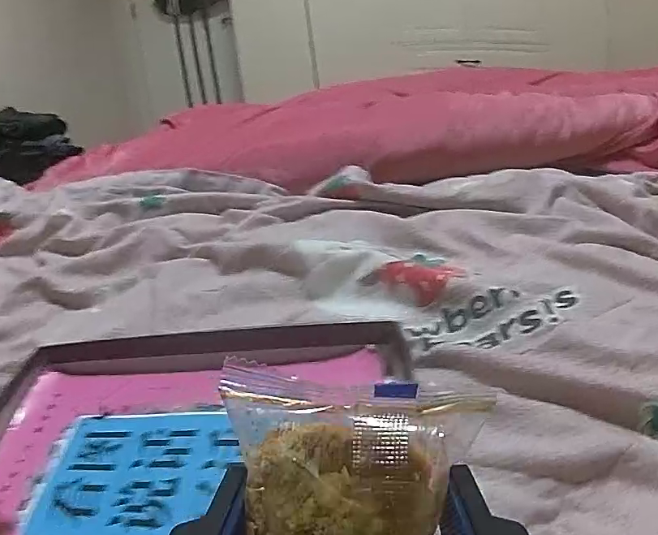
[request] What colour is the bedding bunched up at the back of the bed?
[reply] The bedding at the back is pink.
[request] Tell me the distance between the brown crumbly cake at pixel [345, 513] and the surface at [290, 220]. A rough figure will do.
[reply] 52 cm
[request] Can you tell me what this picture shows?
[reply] A gripper has a clear packet of brownish, crumbly-looking food in front of a rumpled bed, with a shallow tray holding pink and blue printed items to the left.
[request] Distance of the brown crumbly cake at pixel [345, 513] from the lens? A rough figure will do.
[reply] 9 cm
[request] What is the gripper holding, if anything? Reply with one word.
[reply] Packet
